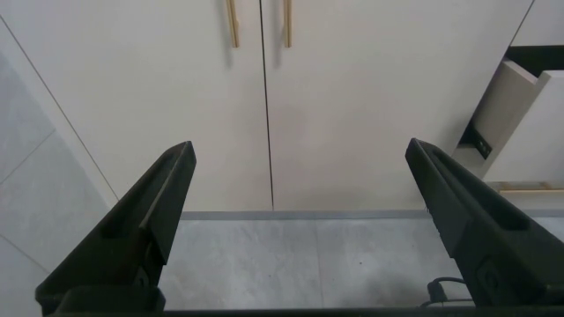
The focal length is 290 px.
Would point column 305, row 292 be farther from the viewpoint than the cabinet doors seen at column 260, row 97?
Yes.
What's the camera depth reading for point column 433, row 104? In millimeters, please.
543 millimeters.
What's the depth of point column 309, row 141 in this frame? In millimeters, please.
607 millimeters.
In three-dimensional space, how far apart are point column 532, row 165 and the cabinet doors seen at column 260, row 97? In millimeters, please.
519 millimeters.
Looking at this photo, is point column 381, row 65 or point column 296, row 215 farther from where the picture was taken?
Point column 296, row 215.
